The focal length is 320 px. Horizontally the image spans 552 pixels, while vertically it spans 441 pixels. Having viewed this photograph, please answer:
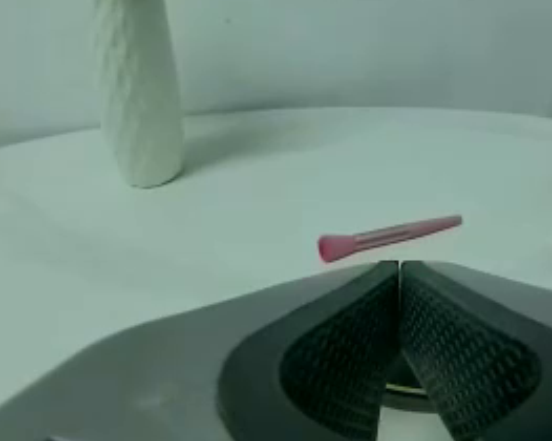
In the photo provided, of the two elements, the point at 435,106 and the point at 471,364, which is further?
the point at 435,106

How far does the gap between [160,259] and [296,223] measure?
10.2 cm

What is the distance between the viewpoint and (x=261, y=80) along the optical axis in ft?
1.425

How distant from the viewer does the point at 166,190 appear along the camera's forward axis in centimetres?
31.1

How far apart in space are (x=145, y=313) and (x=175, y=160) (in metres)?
0.153

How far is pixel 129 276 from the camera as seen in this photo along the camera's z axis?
0.234 meters

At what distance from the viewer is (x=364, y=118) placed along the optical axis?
0.410m

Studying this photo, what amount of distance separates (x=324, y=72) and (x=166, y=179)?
282mm

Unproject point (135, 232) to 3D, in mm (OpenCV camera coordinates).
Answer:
(-111, 13, 269)

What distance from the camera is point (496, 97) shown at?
55.9 cm

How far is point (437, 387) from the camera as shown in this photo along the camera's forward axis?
0.091 meters

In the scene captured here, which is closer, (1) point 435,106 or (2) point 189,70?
(2) point 189,70

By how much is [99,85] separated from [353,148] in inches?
10.07

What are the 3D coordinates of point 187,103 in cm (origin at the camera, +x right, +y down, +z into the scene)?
(-12.8, -15.1, 43.4)

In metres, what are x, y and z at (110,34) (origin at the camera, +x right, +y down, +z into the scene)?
(-0.135, -0.126, 0.218)

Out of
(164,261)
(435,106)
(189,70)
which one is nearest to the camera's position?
(164,261)

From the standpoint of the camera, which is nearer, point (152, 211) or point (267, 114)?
point (152, 211)

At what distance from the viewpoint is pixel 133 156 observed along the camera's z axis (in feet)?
0.938

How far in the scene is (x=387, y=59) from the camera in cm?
45.0

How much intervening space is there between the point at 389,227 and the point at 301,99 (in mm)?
303

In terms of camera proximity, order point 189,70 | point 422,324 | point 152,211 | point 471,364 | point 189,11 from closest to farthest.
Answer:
point 471,364
point 422,324
point 152,211
point 189,11
point 189,70

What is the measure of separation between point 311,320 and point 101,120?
0.269 metres

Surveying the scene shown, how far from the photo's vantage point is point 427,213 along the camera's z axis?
0.248 m
